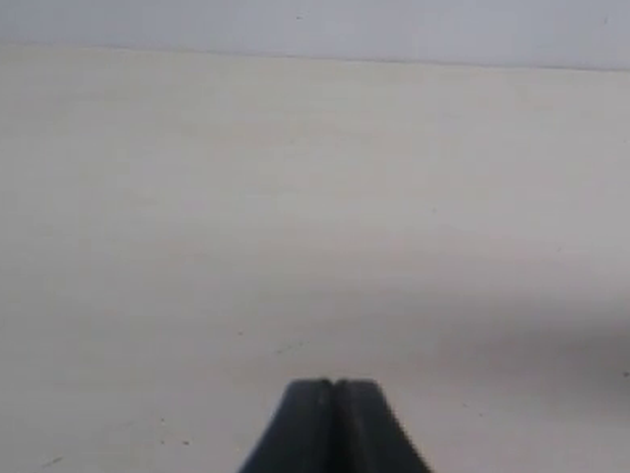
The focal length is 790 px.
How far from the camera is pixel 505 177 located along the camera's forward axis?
1.691ft

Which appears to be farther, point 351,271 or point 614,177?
point 614,177

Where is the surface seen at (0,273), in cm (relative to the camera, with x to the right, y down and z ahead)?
(-16.3, 1.9, 41.6)

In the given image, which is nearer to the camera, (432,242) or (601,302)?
(601,302)

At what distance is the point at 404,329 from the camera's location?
1.280 feet

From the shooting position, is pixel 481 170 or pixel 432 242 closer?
pixel 432 242

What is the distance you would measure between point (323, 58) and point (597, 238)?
295mm

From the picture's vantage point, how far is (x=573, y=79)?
2.115 ft

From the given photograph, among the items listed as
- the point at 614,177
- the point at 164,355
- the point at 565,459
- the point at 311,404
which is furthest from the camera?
the point at 614,177

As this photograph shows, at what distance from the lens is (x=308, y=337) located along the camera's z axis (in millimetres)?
383

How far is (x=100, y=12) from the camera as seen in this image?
25.19 inches

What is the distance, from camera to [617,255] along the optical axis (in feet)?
1.472

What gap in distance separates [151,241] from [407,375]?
0.168 metres

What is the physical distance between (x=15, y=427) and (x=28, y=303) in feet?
0.265

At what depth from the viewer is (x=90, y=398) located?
0.348 meters

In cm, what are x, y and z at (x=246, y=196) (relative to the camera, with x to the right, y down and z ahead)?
(-4.2, -2.5, 48.4)

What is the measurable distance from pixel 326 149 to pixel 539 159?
14.6 cm

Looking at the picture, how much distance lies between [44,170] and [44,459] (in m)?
0.229

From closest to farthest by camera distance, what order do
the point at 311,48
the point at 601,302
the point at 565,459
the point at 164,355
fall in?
the point at 565,459
the point at 164,355
the point at 601,302
the point at 311,48

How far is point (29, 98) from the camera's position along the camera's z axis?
0.581 metres

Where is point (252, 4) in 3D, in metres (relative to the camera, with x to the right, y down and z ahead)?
(-0.050, -0.185, 0.630)

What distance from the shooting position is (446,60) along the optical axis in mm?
655

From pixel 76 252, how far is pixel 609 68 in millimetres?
459
